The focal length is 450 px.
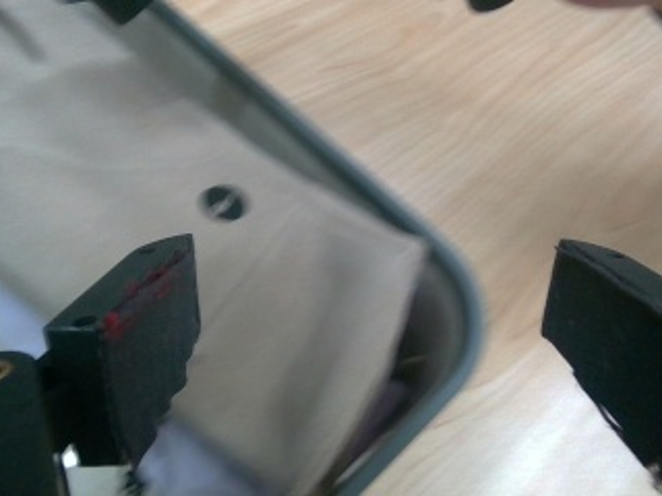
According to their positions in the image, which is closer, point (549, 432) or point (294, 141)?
point (294, 141)

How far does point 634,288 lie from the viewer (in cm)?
7.6

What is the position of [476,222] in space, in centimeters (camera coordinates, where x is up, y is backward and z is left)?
(1.6, -27.8, -9.0)

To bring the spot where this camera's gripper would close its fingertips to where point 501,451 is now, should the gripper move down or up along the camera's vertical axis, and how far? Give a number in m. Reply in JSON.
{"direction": "down", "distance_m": 0.087}

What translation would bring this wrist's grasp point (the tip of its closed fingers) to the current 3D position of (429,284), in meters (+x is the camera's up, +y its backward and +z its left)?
(-0.006, -0.050, -0.026)

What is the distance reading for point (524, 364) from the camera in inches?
9.10

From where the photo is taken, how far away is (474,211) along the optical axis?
283 mm

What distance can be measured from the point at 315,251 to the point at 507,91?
26.5 centimetres

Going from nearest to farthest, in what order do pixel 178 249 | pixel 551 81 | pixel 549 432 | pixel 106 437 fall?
1. pixel 106 437
2. pixel 178 249
3. pixel 549 432
4. pixel 551 81

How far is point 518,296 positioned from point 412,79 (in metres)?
0.19

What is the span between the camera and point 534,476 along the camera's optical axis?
0.665 feet

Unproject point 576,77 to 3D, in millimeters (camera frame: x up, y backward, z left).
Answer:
(141, -367, -202)

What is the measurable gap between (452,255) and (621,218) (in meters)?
0.20

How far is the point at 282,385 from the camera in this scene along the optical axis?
0.483 ft

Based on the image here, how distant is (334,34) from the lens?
37.0cm

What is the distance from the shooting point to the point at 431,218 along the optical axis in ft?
0.91

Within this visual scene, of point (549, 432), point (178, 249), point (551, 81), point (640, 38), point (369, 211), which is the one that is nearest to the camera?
point (178, 249)

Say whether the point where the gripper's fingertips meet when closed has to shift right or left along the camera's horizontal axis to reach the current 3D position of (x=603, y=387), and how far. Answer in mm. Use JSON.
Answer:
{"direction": "right", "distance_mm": 41}

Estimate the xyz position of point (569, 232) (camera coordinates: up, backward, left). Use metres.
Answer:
(0.010, -0.281, -0.150)

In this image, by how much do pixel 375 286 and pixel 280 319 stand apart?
3.5 cm

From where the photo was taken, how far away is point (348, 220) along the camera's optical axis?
0.17 m

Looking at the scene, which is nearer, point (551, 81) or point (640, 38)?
point (551, 81)

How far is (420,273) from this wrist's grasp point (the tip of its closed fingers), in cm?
5.4

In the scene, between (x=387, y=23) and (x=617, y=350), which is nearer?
(x=617, y=350)

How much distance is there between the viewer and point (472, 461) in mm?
204

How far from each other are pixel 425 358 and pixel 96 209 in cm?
13.5

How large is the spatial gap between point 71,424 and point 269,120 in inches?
5.99
